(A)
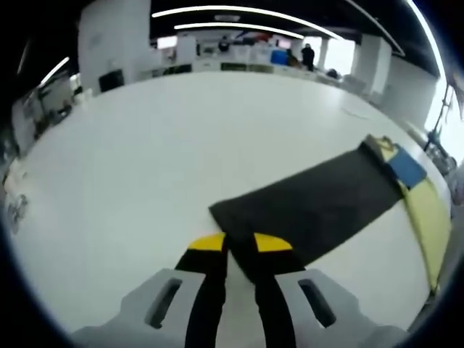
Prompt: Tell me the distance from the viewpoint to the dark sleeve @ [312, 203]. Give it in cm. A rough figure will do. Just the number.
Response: 15

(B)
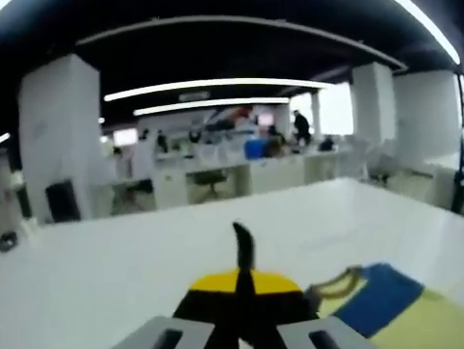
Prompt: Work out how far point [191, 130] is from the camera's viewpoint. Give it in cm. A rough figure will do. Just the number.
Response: 588

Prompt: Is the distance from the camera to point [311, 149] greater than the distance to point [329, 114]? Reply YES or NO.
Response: NO

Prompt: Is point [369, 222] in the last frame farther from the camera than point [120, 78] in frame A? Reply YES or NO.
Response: NO

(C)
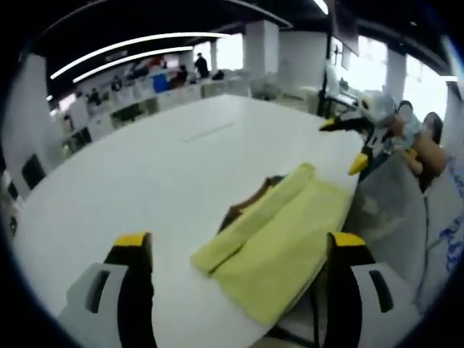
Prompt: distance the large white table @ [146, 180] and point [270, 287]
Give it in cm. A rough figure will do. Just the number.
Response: 40

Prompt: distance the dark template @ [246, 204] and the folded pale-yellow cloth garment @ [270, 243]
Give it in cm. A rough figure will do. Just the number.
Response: 10

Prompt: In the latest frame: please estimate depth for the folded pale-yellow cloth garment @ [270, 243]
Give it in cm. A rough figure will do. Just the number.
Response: 24

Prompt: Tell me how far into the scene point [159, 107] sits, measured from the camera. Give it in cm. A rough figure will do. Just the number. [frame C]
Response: 198

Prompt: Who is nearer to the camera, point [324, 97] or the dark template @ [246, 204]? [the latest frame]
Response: dark template @ [246, 204]

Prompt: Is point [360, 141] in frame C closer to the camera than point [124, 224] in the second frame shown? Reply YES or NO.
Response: YES

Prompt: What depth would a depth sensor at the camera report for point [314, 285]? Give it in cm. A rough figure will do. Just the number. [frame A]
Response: 5

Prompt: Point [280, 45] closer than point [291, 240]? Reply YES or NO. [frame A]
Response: NO

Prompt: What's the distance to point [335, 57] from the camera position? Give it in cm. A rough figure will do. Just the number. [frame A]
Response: 339

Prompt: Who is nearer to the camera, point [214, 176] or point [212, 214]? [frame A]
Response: point [212, 214]

